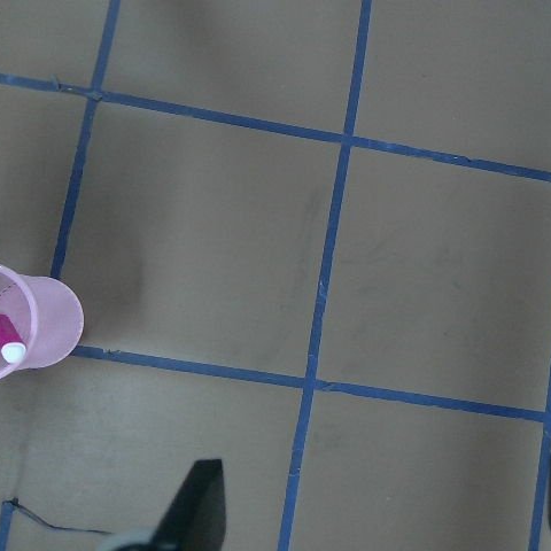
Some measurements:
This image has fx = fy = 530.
Input: Still short of the pink pen @ (5, 333) after the jaws advance 300mm straight ahead?
A: No
B: Yes
Output: A
Input: Is the pink pen @ (5, 333) sitting left or right of the fingertips?
A: right
B: left
Output: B
